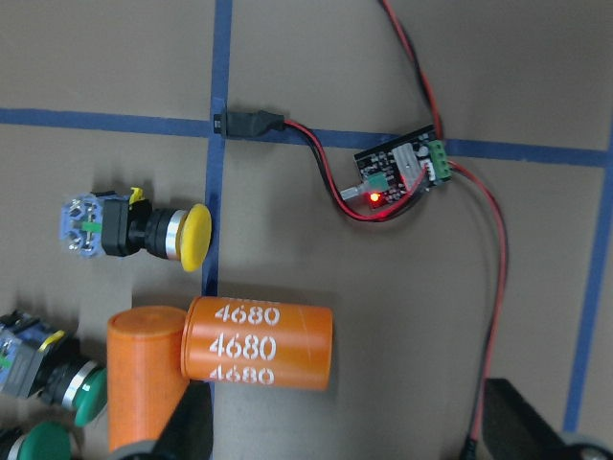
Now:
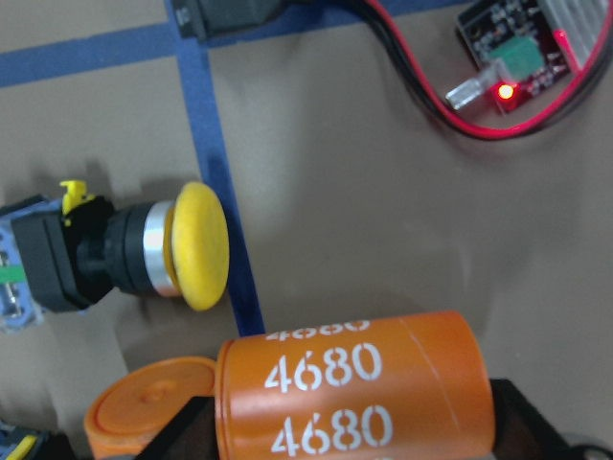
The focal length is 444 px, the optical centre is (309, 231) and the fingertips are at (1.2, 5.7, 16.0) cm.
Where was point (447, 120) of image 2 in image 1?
[339, 204]
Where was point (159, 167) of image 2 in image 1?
[183, 191]
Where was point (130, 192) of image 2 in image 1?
[164, 201]
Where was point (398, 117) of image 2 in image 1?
[317, 197]
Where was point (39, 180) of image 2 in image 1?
[115, 183]
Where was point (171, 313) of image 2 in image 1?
[168, 273]
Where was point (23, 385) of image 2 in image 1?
[66, 299]
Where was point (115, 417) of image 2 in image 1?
[124, 323]
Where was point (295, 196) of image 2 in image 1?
[253, 226]
